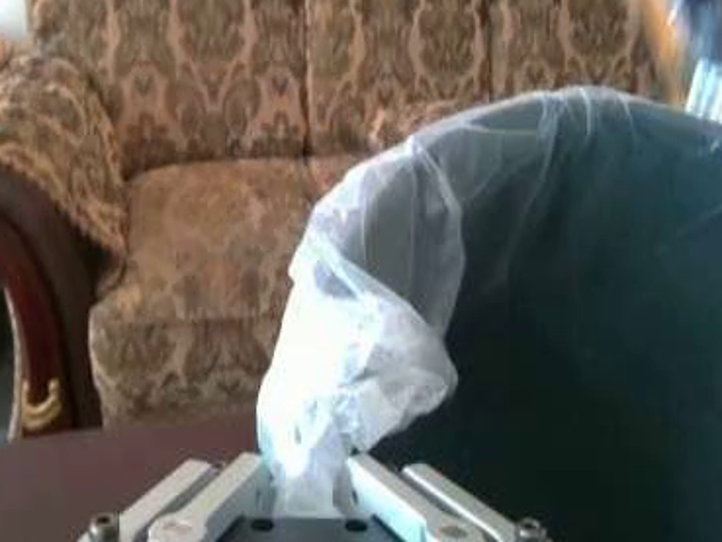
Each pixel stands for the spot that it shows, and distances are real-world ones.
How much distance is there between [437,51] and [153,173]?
83.2 cm

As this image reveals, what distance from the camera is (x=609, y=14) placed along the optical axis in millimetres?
1909

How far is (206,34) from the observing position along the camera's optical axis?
1.650 m

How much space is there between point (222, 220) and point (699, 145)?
1253 millimetres

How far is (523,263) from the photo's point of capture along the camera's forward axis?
25.4 centimetres

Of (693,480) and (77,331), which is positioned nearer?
(693,480)

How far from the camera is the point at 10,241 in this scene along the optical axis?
1.114 m

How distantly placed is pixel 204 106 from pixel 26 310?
27.09 inches

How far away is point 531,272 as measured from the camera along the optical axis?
0.845ft

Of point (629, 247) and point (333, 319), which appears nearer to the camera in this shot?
point (333, 319)

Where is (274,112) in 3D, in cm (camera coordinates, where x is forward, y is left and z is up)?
(174.1, 24.3, 33.3)

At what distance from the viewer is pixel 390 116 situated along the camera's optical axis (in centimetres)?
168.1

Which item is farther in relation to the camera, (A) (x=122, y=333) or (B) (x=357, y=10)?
(B) (x=357, y=10)

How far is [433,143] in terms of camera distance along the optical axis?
0.228m

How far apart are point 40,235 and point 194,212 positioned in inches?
15.49

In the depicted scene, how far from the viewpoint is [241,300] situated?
4.083 ft

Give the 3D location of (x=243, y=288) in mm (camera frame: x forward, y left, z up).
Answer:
(1253, 237, -24)
